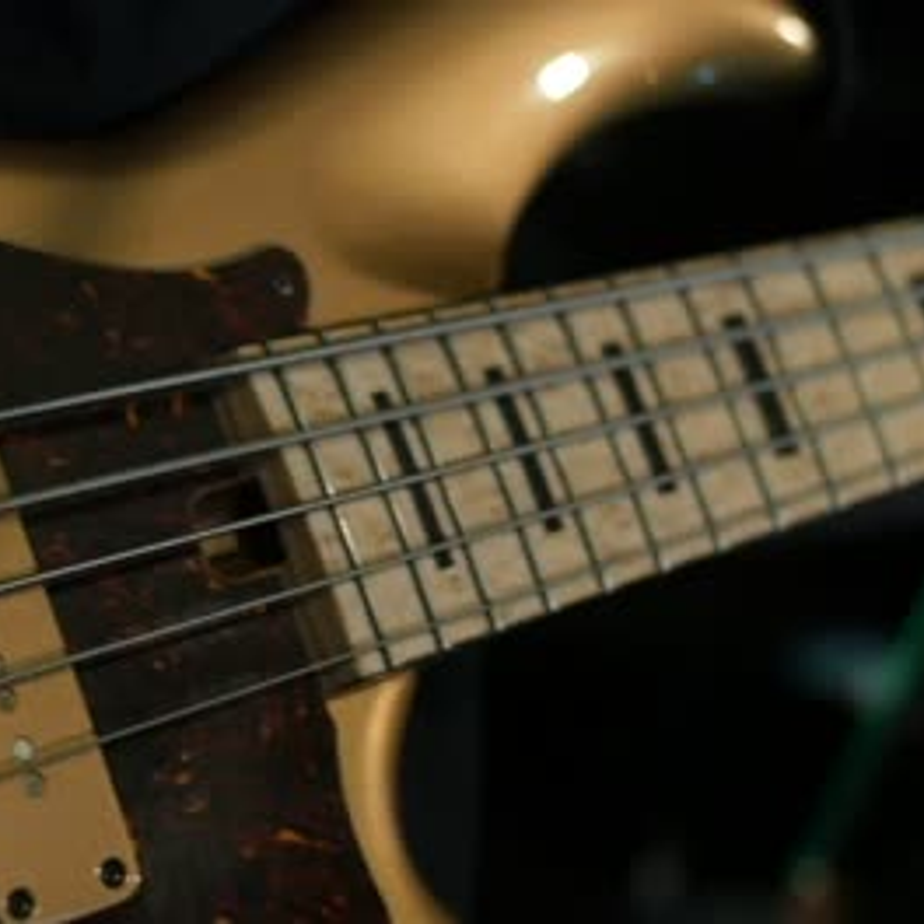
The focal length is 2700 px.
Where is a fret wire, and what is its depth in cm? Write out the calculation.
Position in the image: (495, 474)
Opposite edges: (435, 313), (547, 610)
Size in pixels = sqrt((547 - 435)^2 + (610 - 313)^2) = 317 px
Physical size: about 7.8 cm
Distance from the camera = focal length * physical size / size in pixels = 2700 * 7.8 / 317 = 66.4 cm
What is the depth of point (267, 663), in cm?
61.4
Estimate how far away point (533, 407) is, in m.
0.677
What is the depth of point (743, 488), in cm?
72.0
